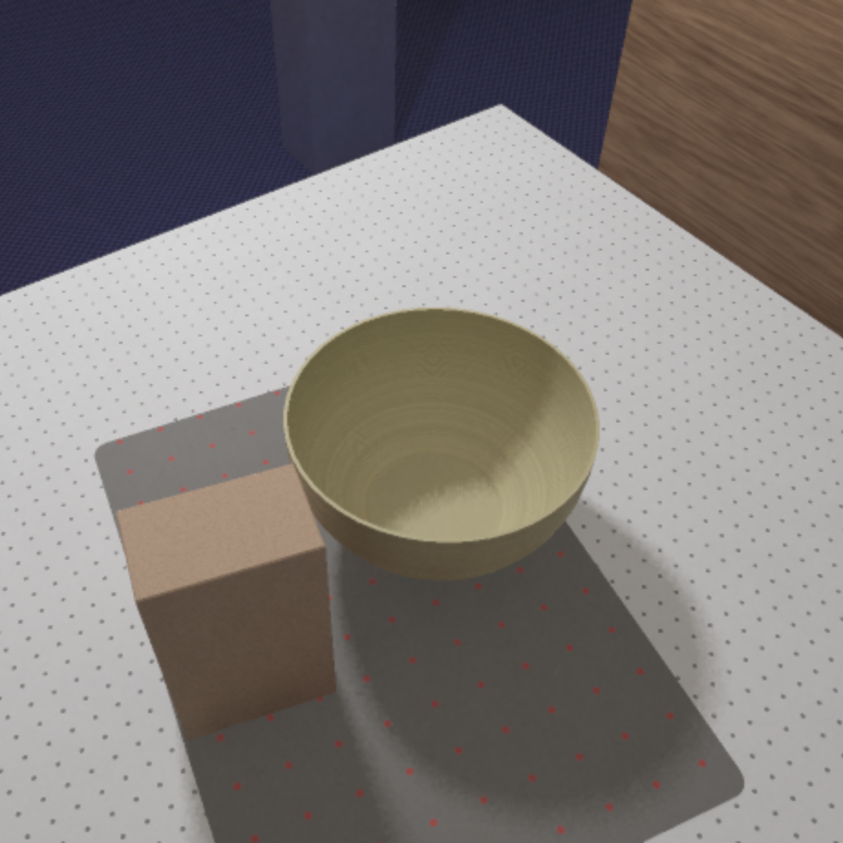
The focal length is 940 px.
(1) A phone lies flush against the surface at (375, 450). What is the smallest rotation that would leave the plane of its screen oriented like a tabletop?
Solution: About 40°.
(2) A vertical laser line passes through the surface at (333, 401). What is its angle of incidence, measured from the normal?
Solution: About 69°.
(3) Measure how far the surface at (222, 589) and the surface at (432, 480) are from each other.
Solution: About 22.3 cm.
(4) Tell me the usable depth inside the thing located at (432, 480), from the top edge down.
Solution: About 8.7 cm.
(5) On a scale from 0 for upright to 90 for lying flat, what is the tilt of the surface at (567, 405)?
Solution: About 9°.
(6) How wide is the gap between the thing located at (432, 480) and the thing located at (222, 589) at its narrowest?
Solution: About 1.8 cm.
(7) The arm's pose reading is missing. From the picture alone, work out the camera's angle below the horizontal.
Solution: About 48°.
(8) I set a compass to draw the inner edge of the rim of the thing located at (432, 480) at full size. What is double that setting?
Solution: About 16.8 cm.
